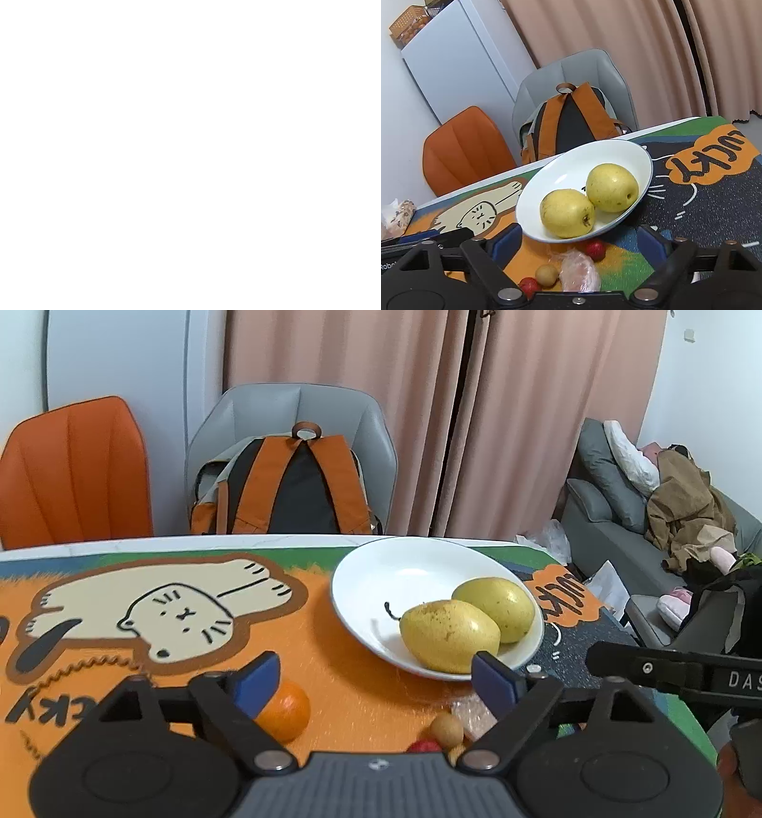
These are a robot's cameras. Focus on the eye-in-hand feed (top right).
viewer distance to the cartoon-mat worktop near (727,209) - 0.215 metres.
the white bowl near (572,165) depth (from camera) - 0.397 metres.
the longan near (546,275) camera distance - 0.232 metres.
